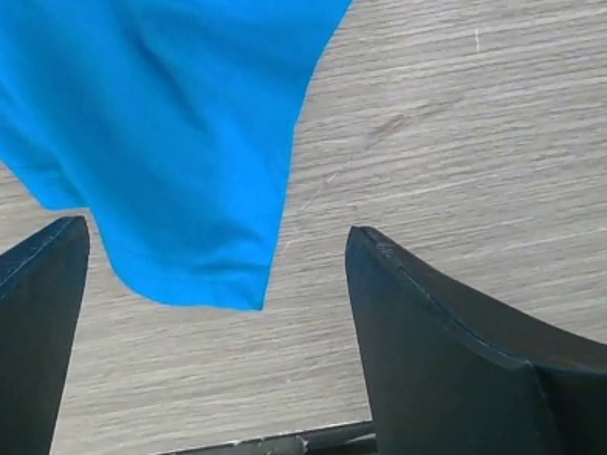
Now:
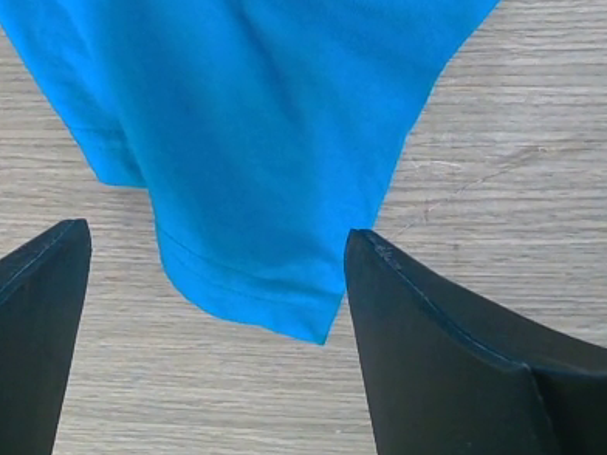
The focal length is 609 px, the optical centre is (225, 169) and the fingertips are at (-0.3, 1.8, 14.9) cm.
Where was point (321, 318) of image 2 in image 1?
[255, 288]
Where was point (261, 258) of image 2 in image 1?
[196, 248]
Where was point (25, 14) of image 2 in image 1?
out of view
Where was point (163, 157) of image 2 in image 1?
[97, 179]
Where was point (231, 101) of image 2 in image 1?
[145, 122]
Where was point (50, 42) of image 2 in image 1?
out of view
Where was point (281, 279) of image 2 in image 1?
[215, 262]
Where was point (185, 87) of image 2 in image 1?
[104, 117]
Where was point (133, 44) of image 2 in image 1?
[53, 87]
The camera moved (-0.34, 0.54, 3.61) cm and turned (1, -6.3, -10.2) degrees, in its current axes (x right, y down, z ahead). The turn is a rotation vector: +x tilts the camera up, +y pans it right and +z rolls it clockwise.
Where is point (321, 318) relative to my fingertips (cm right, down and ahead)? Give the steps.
Same point in image 1: (255, 288)
Lens distortion: small
With the camera's turn undone = (255, 288) rotated by (-1, 6.3, 10.2) degrees = (300, 310)
Parallax in x = 300 − 321 = -21 px
Pixels from centre = 300 − 225 = 75 px
Depth = (focal length × move right − pixels from centre × move ahead) / parallax = (609 × (-0.34) − 75 × 3.61) / (-21) = (-207.06 − 270.75) / (-21) = -477.81 / (-21) = 22.8 cm
Right of the camera = (x − centre x) × depth / focal length = (321 − 225) × 22.8 / 609 = 3.6 cm
Down from the camera = (y − centre y) × depth / focal length = (318 − 169) × 22.8 / 609 = 5.6 cm
From the fingertips = (right, down, depth) − fingertips = (3.6, 5.6, 22.8) − (-0.3, 1.8, 14.9) = (3.9, 3.8, 7.9) cm
Between the fingers? no
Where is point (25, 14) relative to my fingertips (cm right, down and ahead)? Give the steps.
Same point in image 1: out of view, so can't triangulate
Depth by eye ≈ 19.3 cm
Right of the camera = (x − centre x) × depth / focal length = (25 − 225) × 19.3 / 609 = -6.3 cm
Down from the camera = (y − centre y) × depth / focal length = (14 − 169) × 19.3 / 609 = -4.9 cm
From the fingertips = (right, down, depth) − fingertips = (-6.3, -4.9, 19.3) − (-0.3, 1.8, 14.9) = (-6.0, -6.7, 4.4) cm
Between the fingers? no
